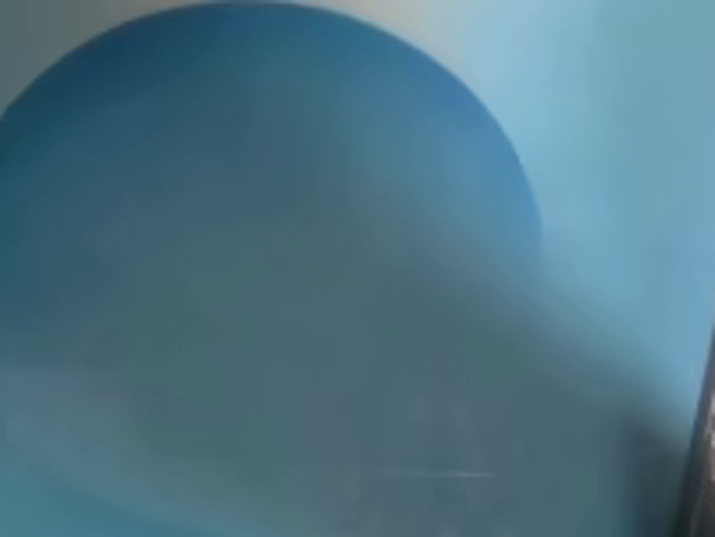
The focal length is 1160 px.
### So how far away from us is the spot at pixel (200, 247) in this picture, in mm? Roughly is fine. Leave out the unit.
80

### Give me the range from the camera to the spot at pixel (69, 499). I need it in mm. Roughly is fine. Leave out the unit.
89

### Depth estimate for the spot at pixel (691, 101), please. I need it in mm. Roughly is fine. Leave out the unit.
78

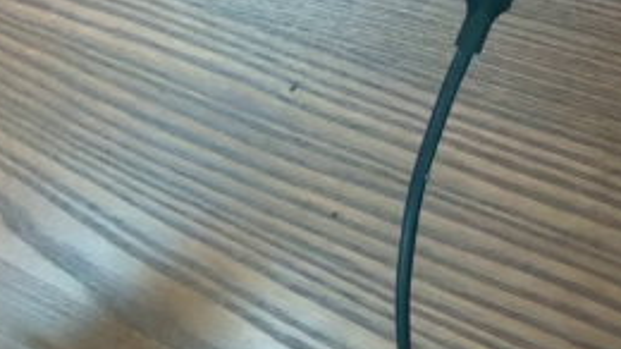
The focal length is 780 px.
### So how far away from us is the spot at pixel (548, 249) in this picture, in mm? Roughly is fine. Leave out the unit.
275

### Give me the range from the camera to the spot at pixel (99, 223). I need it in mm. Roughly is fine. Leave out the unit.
357

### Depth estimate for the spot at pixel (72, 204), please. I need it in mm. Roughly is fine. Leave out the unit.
363

